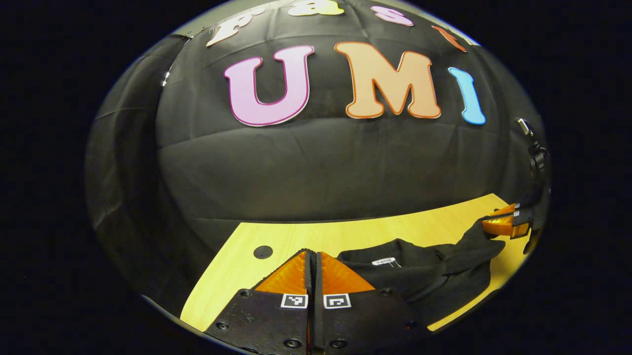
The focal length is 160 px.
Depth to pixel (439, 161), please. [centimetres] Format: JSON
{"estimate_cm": 41}

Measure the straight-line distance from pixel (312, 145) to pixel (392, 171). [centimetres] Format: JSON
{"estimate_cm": 25}

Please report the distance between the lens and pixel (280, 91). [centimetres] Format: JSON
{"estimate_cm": 36}

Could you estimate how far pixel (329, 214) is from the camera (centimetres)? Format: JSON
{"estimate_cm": 49}

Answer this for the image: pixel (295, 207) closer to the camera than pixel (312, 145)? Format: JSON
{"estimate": false}

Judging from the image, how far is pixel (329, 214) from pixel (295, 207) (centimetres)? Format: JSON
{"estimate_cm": 11}

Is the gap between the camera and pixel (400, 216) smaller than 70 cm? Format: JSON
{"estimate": true}

